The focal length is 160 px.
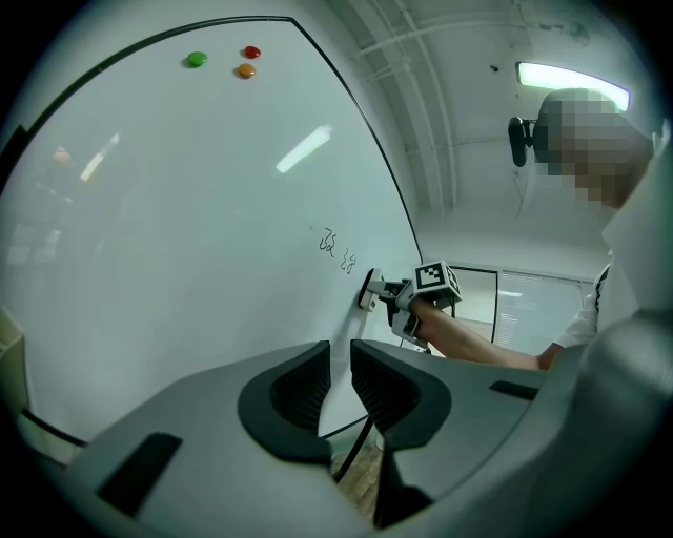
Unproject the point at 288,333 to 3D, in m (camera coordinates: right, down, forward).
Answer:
(-0.080, 0.111, 0.240)

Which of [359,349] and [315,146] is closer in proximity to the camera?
[359,349]

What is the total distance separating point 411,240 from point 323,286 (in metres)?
0.61

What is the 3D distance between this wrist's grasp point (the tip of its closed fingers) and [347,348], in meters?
0.30

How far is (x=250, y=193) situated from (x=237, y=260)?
0.290 ft

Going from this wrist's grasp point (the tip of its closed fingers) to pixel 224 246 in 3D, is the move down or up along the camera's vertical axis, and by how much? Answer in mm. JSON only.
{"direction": "up", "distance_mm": 76}

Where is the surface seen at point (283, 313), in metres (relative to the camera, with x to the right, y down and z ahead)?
(-0.084, 0.075, 0.232)

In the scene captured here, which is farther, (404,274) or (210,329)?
(404,274)

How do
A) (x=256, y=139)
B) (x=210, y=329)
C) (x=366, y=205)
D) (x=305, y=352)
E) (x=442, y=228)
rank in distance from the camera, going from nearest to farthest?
(x=305, y=352)
(x=210, y=329)
(x=256, y=139)
(x=366, y=205)
(x=442, y=228)

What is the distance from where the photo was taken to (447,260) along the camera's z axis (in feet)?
6.62

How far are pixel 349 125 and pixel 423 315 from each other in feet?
1.54

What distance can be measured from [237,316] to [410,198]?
2.50m

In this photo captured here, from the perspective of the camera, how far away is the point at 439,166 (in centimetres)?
178.1

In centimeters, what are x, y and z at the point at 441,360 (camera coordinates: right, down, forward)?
(5.0, 4.7, 6.3)

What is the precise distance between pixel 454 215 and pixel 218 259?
2.95 metres

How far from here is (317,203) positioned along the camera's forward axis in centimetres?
27.1

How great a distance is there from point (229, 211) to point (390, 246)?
0.48 m

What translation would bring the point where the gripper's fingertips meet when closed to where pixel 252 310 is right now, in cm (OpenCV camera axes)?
(-12.3, 0.8, 8.6)

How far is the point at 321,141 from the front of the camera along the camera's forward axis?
0.26 meters

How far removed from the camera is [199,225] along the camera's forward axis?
0.463 ft

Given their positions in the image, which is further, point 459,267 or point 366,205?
point 459,267

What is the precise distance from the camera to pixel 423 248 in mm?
2234

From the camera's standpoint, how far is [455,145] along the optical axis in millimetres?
1461

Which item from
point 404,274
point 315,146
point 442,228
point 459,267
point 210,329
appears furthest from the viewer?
point 442,228

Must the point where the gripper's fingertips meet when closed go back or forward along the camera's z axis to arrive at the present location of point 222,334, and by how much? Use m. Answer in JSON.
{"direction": "forward", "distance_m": 0.054}

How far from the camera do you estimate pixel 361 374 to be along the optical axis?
0.294ft

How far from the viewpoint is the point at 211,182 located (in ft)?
0.47
